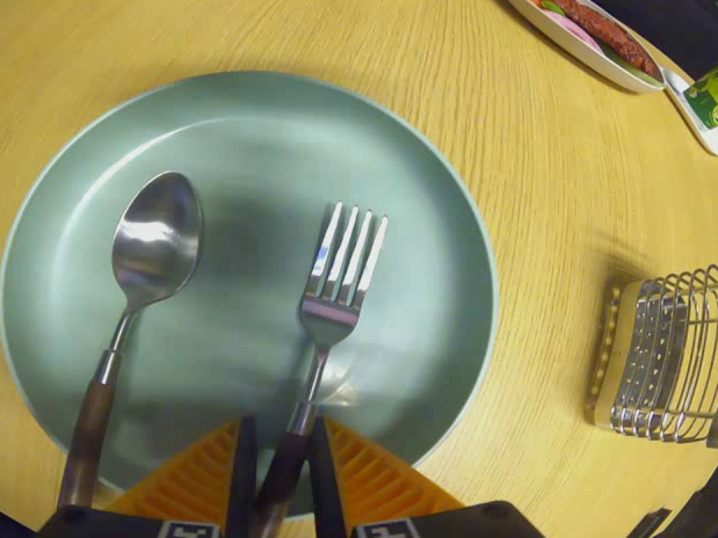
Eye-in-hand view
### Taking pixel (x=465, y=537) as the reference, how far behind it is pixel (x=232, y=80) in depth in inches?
3.5 in

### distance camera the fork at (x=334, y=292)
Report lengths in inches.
6.2 in

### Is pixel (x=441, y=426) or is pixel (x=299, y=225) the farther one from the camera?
Pixel (x=299, y=225)

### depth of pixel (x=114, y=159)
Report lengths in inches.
5.5 in

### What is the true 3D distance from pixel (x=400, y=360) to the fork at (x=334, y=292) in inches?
1.7 in

